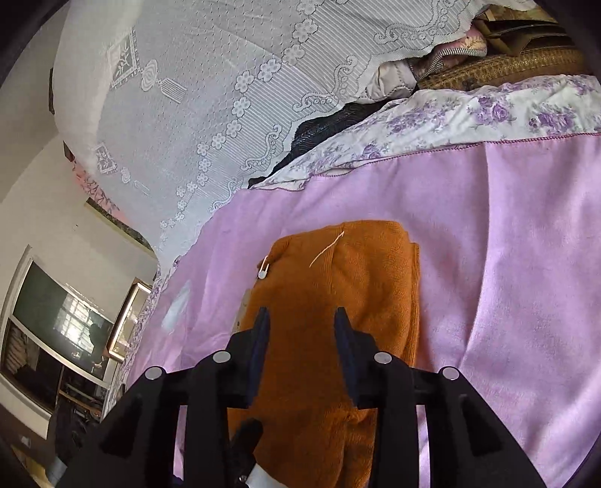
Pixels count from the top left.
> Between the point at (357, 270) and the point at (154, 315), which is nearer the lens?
point at (357, 270)
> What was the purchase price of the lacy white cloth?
The price of the lacy white cloth cannot be determined from the photo.
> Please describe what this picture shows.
A tilted indoor view shows a black two-fingered gripper in front of a folded orange-brown cloth item on a pinkish-purple fabric surface, with a lacy white cloth and other textiles beyond it.
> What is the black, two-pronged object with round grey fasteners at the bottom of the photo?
It is a gripper with two fingers.
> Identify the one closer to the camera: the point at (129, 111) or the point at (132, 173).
point at (129, 111)
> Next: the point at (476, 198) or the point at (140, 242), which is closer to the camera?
point at (476, 198)
